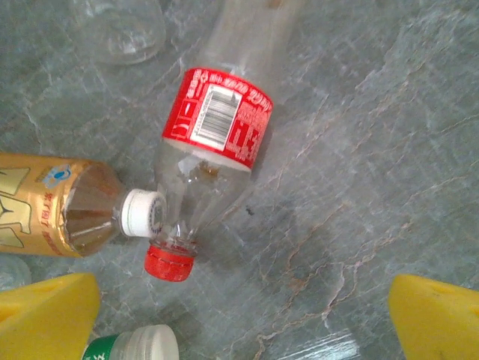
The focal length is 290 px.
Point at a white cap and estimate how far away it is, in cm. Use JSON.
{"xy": [144, 206], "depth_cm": 17.8}
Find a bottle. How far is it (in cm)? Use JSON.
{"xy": [221, 110], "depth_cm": 16.5}
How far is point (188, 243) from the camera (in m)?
0.183
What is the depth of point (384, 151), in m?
0.211
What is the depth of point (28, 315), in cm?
6.5
